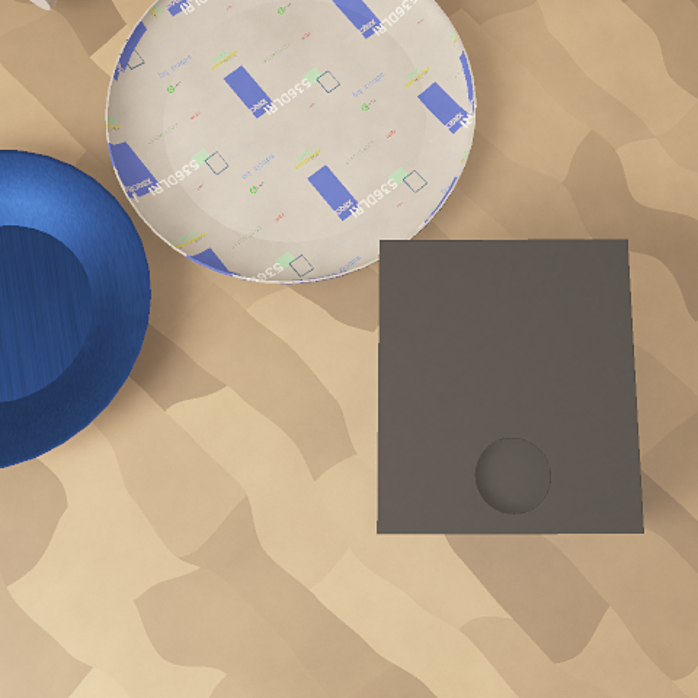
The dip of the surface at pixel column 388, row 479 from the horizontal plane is 0°.
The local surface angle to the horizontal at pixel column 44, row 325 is 0°.
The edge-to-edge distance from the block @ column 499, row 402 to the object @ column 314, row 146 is 0.006 metres.
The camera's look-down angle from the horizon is 77°.
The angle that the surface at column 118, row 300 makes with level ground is 28°.
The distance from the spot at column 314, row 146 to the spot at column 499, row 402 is 0.227 metres.
